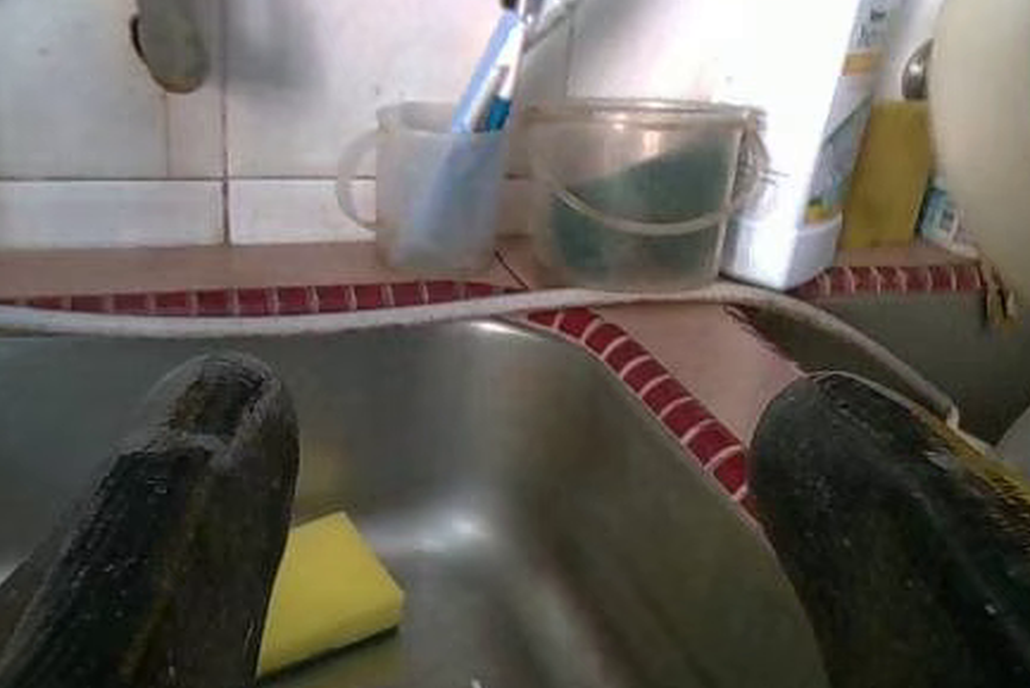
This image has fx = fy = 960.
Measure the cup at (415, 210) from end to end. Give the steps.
True size ≈ 9.4 cm
Edge pixels: (409, 269), (428, 103)
Apparent size = sqrt((428 - 409)^2 + (269 - 103)^2) = 167 px
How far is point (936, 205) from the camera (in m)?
0.635
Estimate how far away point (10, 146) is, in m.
0.476
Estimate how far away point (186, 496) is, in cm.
7.1
